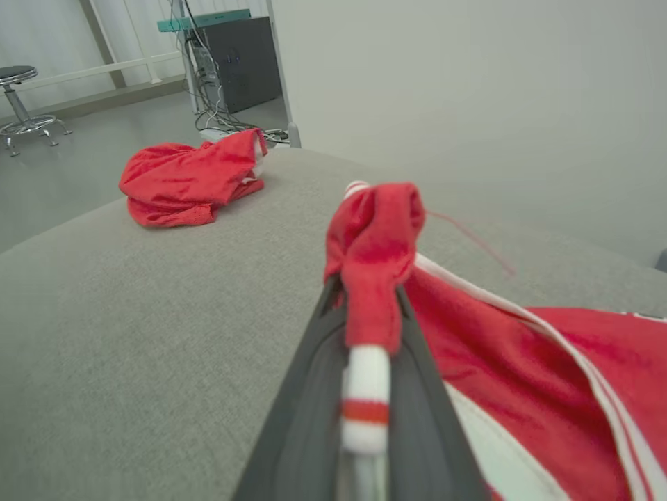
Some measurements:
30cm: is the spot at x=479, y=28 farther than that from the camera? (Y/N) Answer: Y
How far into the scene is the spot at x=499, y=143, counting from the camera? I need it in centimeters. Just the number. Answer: 58
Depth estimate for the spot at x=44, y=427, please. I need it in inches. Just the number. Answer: 9
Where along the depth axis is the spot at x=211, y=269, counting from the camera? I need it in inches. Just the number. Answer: 12
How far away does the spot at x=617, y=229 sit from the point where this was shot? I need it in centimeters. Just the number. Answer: 49
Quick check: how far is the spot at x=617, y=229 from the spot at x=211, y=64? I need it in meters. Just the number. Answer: 2.07
